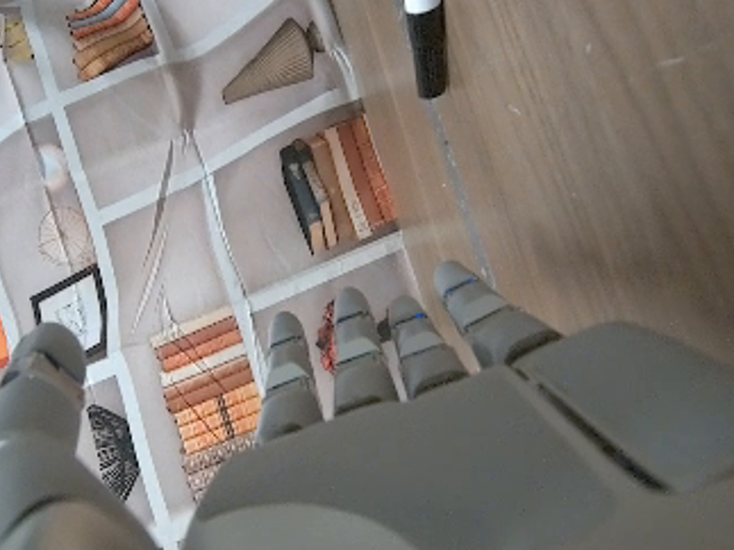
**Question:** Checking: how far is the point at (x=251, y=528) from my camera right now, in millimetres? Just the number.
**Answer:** 63

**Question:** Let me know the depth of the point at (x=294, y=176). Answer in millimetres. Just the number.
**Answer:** 571

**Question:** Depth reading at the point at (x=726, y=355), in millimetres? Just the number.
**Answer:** 131

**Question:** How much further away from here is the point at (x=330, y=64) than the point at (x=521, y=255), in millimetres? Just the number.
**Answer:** 353

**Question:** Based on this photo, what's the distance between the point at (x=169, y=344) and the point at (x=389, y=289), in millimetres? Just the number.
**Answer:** 255

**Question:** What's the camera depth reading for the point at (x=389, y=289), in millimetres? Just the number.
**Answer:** 565

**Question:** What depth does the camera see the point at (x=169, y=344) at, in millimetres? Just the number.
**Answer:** 547

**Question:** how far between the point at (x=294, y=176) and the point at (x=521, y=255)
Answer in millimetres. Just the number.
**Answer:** 379

